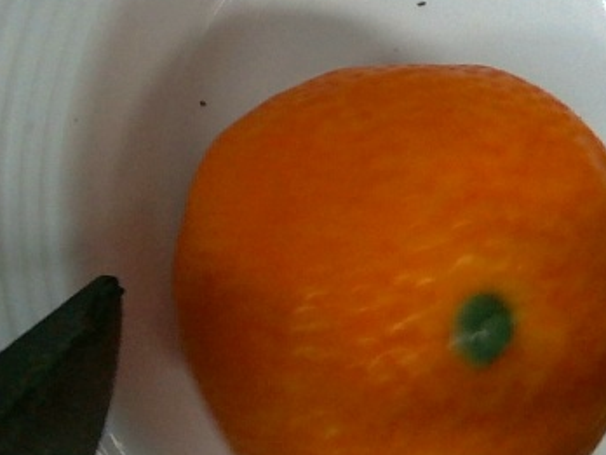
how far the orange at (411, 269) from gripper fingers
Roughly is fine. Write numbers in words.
two centimetres
